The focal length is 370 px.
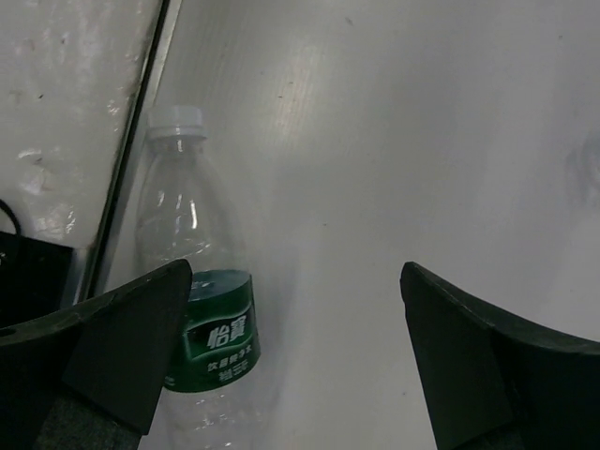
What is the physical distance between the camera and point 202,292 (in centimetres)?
20.6

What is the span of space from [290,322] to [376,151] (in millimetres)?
144

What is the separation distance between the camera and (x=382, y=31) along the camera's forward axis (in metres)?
0.263

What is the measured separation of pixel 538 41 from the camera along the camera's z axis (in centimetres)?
28.9

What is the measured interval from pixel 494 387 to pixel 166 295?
102mm

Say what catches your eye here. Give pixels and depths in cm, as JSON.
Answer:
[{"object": "green-label bottle", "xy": [192, 216], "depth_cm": 25.3}]

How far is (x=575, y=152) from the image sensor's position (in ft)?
1.020

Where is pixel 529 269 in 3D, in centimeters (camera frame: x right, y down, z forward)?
(19.2, 4.1, 31.7)

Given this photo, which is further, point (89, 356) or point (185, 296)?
point (185, 296)

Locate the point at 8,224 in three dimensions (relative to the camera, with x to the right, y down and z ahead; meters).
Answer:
(-0.183, 0.001, 0.222)

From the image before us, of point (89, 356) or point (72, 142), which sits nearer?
point (89, 356)

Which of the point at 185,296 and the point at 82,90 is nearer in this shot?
the point at 185,296

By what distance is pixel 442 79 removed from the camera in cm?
27.7

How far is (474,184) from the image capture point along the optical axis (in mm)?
295

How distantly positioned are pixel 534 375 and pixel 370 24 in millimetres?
260

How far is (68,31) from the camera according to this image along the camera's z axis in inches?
8.50

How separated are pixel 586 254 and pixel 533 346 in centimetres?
33.6

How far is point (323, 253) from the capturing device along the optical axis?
276mm
